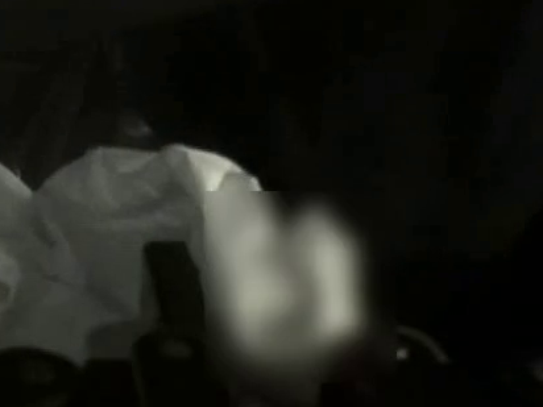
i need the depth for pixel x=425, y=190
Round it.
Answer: I'd say 35cm.
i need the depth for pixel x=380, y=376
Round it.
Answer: I'd say 13cm.
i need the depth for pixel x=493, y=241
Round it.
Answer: I'd say 37cm.
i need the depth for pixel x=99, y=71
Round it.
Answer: I'd say 53cm.
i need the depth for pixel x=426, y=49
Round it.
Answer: I'd say 29cm.
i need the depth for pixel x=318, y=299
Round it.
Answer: I'd say 15cm.
